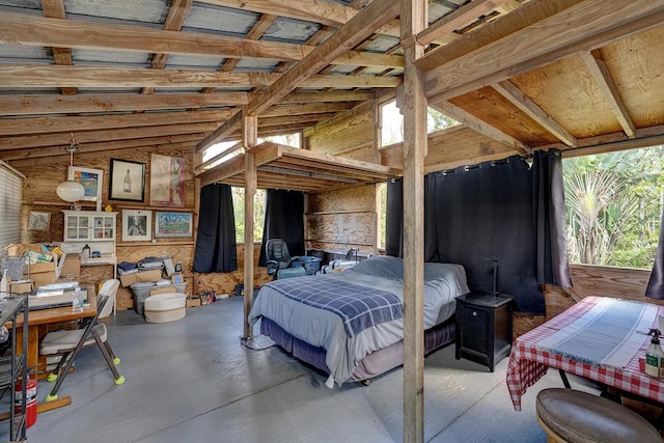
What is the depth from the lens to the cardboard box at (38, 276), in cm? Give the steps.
Edges: (24, 275), (55, 275)
Physical span across the view ≈ 33.0 cm
Span in the image = 55 - 24 = 31 px
Focal length ≈ 300 px
Depth = focal length · physical span / span in the image = 300 · 33.0 / 31 = 319.4 cm
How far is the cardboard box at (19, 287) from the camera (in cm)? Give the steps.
Edges: (10, 286), (32, 286)
Physical span across the view ≈ 20.2 cm
Span in the image = 32 - 10 = 22 px
Depth = focal length · physical span / span in the image = 300 · 20.2 / 22 = 275.5 cm
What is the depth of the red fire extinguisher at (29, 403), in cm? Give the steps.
Edges: (27, 378), (28, 428)
Physical span across the view ≈ 34.3 cm
Span in the image = √((28 - 27)² + (428 - 378)²) = 50 px
Depth = focal length · physical span / span in the image = 300 · 34.3 / 50 = 205.8 cm
